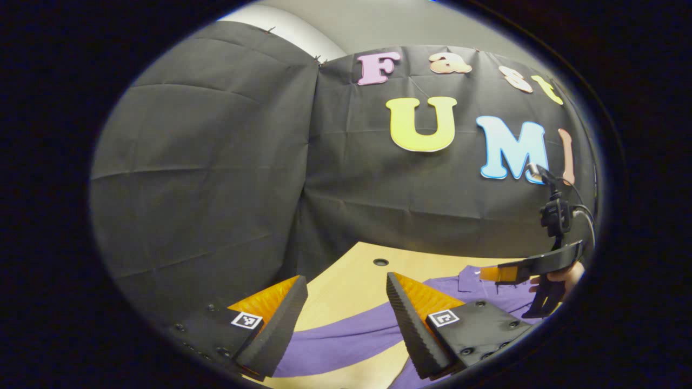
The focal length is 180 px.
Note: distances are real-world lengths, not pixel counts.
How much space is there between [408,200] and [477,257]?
45.3 cm

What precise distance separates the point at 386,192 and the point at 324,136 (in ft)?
1.825

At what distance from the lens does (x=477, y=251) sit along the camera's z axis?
577mm

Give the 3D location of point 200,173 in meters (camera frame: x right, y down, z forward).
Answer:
(-0.587, -0.117, 0.505)

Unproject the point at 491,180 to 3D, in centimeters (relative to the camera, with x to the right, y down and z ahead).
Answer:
(62.4, -8.8, 54.2)

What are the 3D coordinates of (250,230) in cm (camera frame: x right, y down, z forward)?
(-47.1, 17.8, 74.8)

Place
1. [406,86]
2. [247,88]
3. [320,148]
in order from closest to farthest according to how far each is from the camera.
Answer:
[247,88] < [406,86] < [320,148]

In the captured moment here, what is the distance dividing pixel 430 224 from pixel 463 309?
0.713m

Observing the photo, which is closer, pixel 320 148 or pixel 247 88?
pixel 247 88

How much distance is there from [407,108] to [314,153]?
63.6cm

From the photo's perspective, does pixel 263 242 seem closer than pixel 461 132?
No

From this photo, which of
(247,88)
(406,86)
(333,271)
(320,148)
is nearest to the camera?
(333,271)

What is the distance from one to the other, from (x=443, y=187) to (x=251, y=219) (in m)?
0.905

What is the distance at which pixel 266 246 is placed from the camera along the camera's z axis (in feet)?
2.746

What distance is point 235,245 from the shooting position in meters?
0.661

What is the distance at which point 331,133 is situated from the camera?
984 millimetres

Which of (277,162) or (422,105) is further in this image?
(277,162)

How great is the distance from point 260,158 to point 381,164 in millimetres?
613

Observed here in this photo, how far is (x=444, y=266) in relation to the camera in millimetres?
537

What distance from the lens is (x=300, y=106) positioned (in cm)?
97.9

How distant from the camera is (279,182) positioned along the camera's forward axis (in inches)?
35.69

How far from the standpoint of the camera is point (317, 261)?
106.3 cm

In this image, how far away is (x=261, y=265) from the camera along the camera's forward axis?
0.795m
